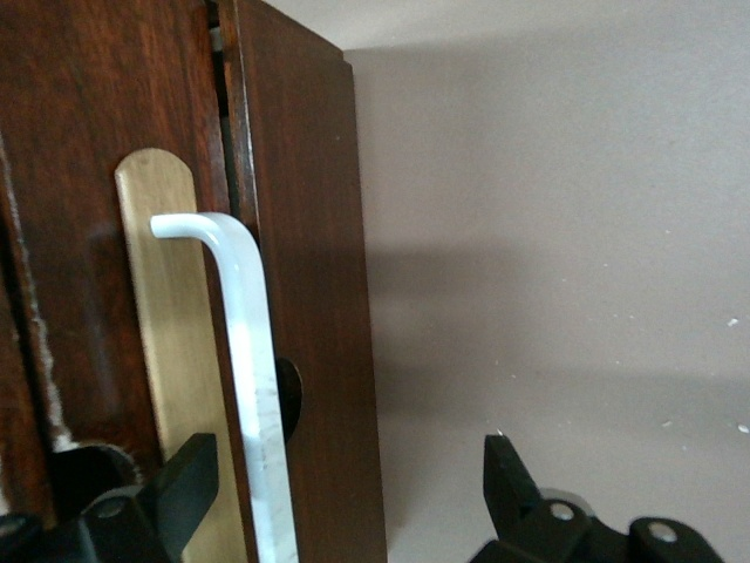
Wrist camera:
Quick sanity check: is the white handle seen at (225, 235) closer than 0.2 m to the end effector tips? Yep.
